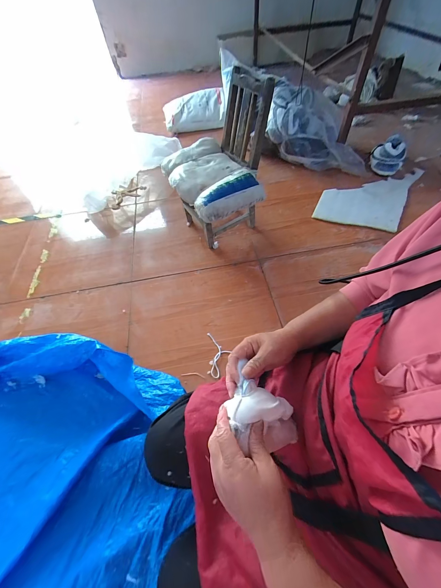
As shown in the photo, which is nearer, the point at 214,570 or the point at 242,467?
the point at 242,467

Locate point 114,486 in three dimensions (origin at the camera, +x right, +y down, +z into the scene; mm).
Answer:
(-303, 548, 694)

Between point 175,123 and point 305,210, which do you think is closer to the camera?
point 305,210

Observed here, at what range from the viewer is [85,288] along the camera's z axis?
1.093m

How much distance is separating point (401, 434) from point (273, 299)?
801mm

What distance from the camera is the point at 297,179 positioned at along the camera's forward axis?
142.3cm

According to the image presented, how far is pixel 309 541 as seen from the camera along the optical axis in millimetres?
331

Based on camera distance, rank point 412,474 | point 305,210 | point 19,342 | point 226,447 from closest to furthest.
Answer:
1. point 412,474
2. point 226,447
3. point 19,342
4. point 305,210

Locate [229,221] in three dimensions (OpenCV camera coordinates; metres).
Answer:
(0.041, -0.335, 1.120)

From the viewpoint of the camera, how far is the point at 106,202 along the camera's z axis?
1.406 m

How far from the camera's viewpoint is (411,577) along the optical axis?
19.8cm

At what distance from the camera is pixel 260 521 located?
253 millimetres

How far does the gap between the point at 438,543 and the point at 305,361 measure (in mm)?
249

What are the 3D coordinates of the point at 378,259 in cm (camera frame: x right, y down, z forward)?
(24.3, -5.3, 37.5)

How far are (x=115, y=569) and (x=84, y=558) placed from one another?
8.5 centimetres

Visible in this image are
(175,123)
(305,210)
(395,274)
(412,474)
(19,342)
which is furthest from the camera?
(175,123)

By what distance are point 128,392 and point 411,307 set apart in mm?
765

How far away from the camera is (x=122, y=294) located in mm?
1071

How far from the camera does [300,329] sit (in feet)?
1.355

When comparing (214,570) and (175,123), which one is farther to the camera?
(175,123)

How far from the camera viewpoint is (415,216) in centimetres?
117.1

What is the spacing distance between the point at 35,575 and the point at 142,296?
0.829 metres

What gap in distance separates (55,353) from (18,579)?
0.543 metres
